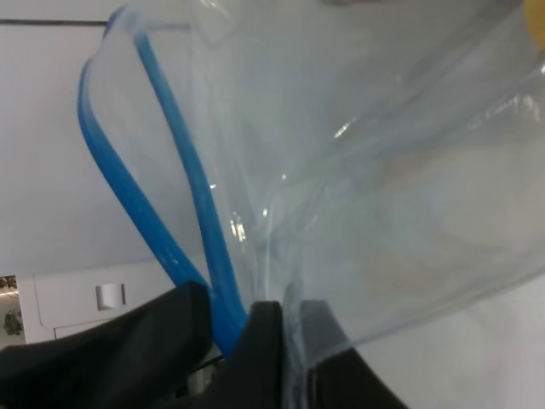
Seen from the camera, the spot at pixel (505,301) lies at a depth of 11.4 inches.
